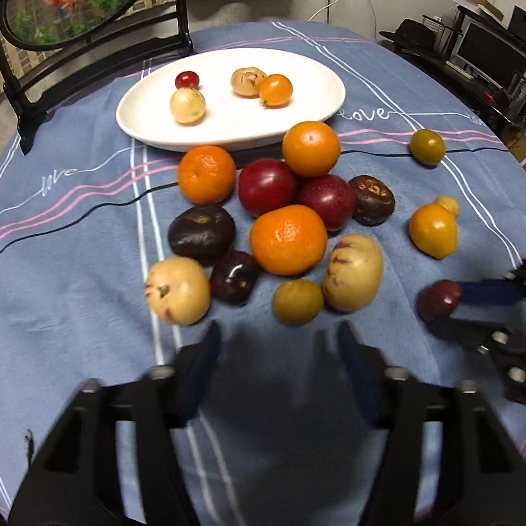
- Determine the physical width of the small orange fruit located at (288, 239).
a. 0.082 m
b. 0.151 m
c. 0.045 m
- c
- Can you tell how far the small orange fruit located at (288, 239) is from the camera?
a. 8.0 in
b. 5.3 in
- b
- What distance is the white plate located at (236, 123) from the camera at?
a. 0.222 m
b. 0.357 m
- a
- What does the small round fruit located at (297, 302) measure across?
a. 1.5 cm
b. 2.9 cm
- b
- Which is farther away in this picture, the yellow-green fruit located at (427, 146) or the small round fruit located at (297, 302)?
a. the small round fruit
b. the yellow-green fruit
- b
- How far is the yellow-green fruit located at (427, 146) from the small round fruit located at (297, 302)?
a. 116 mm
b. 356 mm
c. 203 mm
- c
